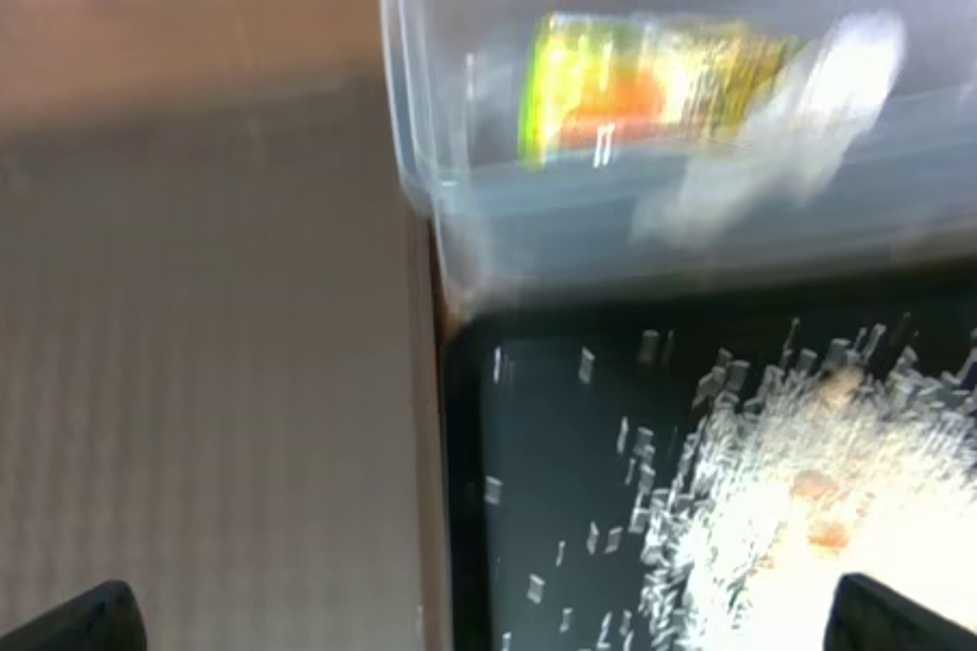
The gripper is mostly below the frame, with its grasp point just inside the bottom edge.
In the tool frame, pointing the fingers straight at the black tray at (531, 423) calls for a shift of 2.6cm right and 7.2cm down.
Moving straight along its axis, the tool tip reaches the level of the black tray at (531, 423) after 20.0cm.
